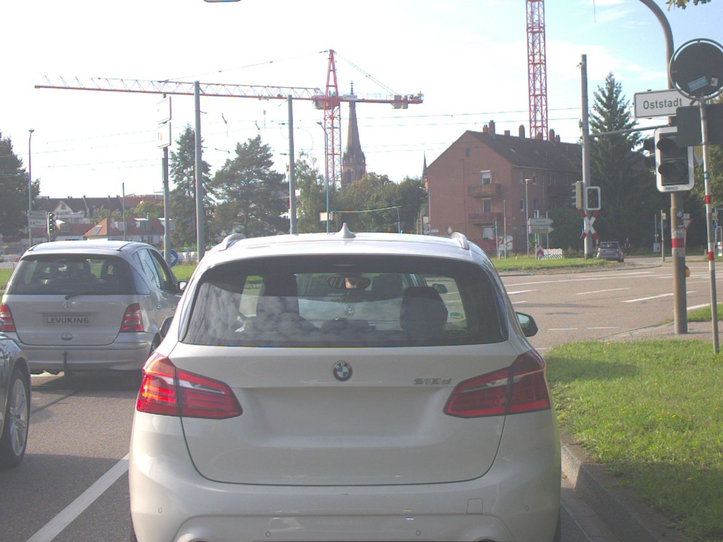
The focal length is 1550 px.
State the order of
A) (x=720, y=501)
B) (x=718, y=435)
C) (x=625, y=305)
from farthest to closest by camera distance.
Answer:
(x=625, y=305)
(x=718, y=435)
(x=720, y=501)

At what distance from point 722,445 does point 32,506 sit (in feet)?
14.4

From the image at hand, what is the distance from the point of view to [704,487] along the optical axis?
325 inches

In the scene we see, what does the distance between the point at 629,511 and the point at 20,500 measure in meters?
3.65

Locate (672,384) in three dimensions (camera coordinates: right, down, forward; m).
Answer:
(2.82, 1.02, 14.00)

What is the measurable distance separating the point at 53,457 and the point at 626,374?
20.6 ft

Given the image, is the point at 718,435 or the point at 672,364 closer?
the point at 718,435

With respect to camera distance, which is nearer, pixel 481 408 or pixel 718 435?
pixel 481 408

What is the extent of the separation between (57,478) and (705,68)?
9.80 meters

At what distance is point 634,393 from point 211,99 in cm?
5891

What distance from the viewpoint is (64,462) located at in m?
10.9

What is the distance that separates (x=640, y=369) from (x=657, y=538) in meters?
8.60

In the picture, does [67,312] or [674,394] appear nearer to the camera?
[674,394]

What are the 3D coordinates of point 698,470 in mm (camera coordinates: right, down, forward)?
(1950, 1150, 8954)

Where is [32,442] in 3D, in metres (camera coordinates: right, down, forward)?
(-2.27, 1.18, 10.69)

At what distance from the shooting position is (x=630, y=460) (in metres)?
9.52

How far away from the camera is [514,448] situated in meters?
5.88

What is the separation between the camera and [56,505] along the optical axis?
9065 mm

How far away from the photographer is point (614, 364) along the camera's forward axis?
16511 millimetres

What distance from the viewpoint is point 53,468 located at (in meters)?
10.7

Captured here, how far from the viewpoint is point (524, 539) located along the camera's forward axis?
5.83 m

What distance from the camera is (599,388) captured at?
548 inches

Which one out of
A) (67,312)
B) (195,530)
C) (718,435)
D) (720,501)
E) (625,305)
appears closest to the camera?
(195,530)
